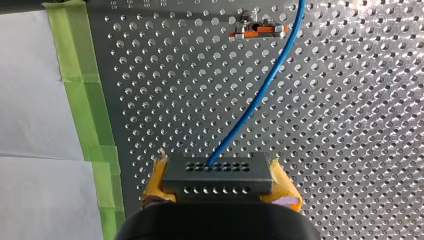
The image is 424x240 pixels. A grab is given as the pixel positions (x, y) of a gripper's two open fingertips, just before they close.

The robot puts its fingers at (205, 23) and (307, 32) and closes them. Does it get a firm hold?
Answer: Yes

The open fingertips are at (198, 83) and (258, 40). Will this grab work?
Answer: No

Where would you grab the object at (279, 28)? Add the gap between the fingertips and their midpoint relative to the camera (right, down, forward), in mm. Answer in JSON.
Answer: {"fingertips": [[254, 49], [257, 6]], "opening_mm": 31, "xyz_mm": [33, -78, 234]}

